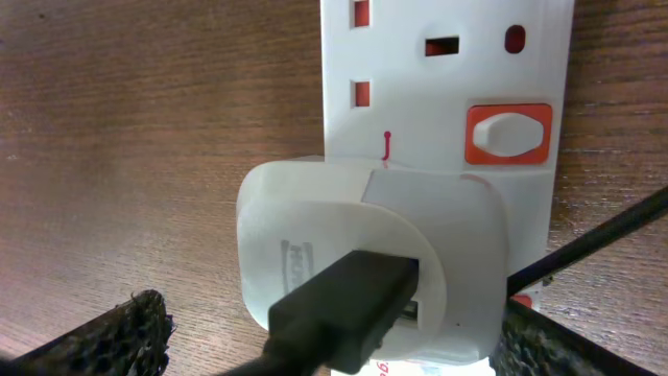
* **the white adapter at (428, 187) lateral displacement (centimetres):** right 2.1
* **the white adapter at (428, 187) height off gripper centerline, wrist view (centimetres):** up 4.1
* **range to the white adapter at (428, 187) (centimetres):** 7.3
